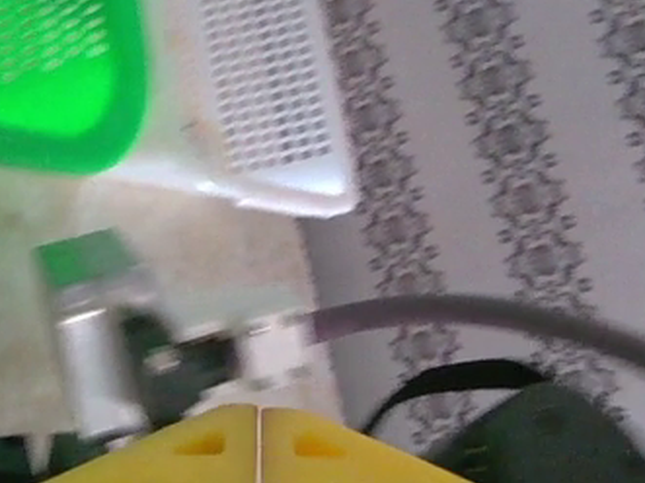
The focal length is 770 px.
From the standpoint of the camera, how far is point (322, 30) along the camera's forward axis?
0.601 metres

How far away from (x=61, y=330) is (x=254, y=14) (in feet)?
1.597

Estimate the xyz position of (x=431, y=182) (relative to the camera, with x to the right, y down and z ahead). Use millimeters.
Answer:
(108, -61, 780)

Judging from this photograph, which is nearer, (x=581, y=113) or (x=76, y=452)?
(x=76, y=452)

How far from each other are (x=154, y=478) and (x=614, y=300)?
0.716 meters

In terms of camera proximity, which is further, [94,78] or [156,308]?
[94,78]

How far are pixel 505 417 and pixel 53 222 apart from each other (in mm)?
304

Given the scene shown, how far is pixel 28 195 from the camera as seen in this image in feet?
1.324

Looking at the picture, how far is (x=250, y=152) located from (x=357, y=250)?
9.66 inches

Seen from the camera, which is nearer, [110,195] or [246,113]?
[110,195]

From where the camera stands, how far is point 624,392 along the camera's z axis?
73.4cm

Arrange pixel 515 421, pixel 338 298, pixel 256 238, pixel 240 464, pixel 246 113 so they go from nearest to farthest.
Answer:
pixel 240 464
pixel 515 421
pixel 246 113
pixel 256 238
pixel 338 298

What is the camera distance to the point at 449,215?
0.777 metres

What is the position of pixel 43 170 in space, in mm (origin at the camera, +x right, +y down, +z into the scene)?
(-107, -27, 285)

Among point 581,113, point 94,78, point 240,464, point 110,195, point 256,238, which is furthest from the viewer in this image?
point 581,113

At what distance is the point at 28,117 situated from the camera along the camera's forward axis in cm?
35.0

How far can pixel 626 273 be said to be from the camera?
726 mm

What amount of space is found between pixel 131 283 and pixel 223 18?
480 millimetres

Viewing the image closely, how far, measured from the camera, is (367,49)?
2.596ft

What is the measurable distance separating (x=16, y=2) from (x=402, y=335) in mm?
541

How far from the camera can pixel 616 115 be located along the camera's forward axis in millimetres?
717

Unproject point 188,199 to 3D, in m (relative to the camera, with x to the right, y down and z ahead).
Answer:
(-0.100, -0.031, 0.562)

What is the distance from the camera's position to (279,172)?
23.37 inches
